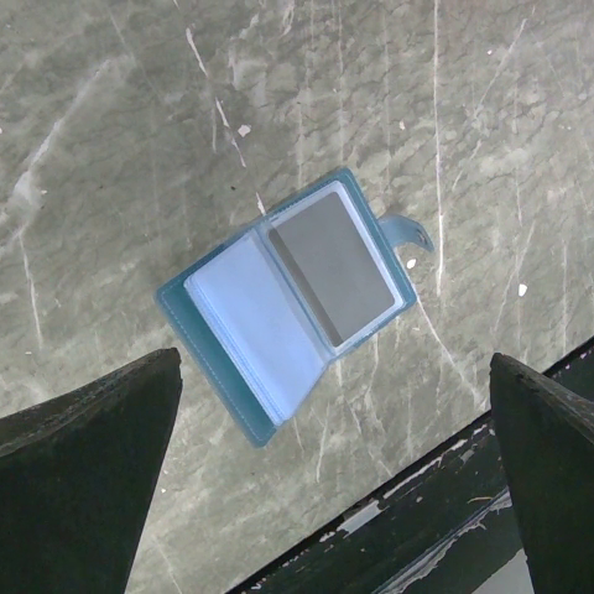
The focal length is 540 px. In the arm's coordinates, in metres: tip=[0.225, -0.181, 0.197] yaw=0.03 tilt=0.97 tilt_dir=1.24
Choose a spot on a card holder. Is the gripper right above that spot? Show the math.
Card holder: at (300, 287)
Going straight down, the gripper lands at: (216, 331)
Error right in the picture ≈ 0.056 m
Error up in the picture ≈ 0.024 m
Picture right, in the arm's axes = (cos(yaw), sin(yaw)) = (cos(0.03), sin(0.03)) = (1.000, 0.030)
Picture up, in the arm's axes = (-sin(yaw), cos(yaw)) = (-0.030, 1.000)
Move = error right × picture right + error up × picture up = 0.056 × (1.000, 0.030) + 0.024 × (-0.030, 1.000) = (0.055, 0.026) m
Target = tip + move = (0.225, -0.181) + (0.055, 0.026) = (0.280, -0.155) m
Distance to move = √(0.055² + 0.026²) = 0.061 m
Lined up (within 0.02 m)? 0.061 ≥ 0.02, so no
